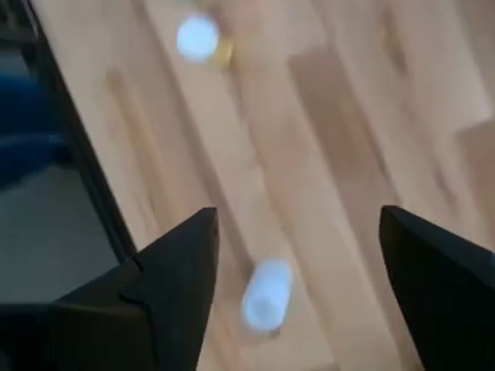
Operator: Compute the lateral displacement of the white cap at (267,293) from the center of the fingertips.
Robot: Close to 1.2 cm to the left.
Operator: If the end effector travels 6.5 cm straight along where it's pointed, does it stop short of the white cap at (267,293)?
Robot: Yes.
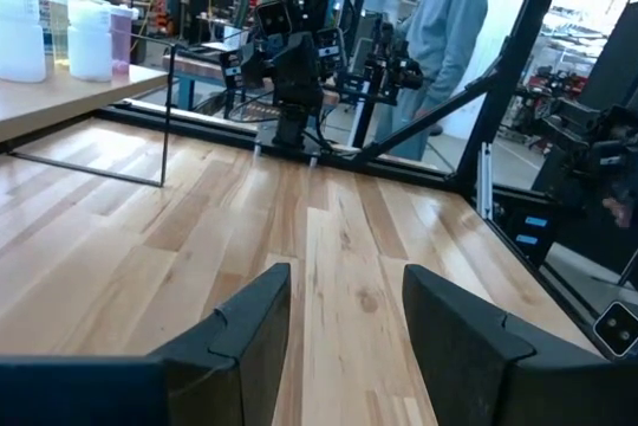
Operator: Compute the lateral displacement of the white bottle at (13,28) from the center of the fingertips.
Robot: Close to 23.2 cm to the left.
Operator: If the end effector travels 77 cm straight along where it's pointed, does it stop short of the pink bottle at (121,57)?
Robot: No.
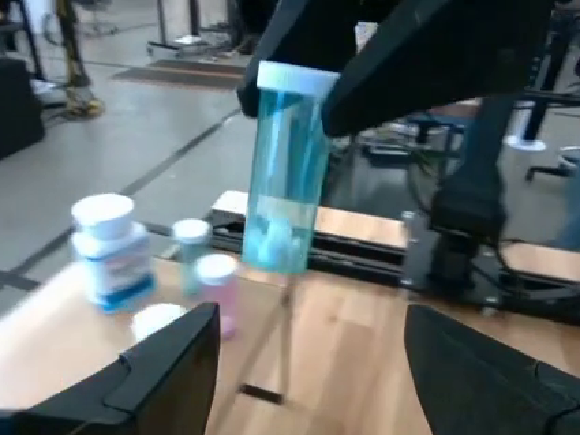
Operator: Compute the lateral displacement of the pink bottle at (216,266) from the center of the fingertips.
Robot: Close to 5.5 cm to the left.
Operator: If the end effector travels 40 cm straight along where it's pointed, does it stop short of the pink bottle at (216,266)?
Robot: No.
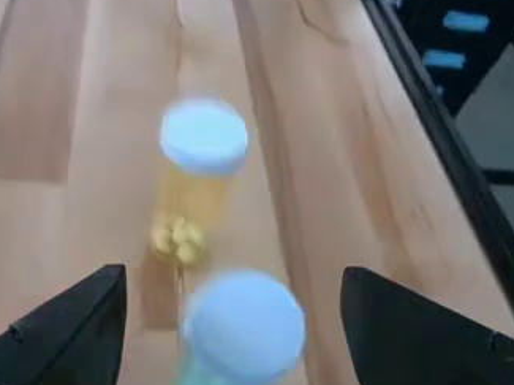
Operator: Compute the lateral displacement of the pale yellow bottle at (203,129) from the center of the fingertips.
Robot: Close to 0.9 cm to the left.
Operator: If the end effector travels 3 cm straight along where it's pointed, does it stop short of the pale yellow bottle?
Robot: Yes.
